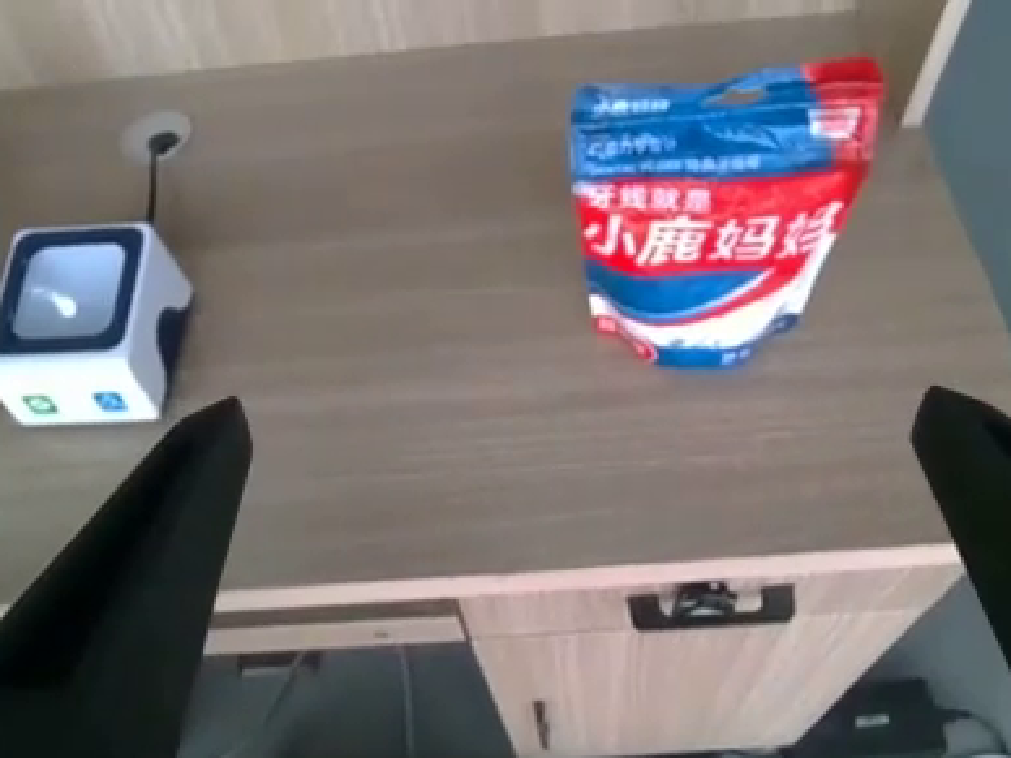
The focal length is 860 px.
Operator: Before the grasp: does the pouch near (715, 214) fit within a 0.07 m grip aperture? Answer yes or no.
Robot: No.
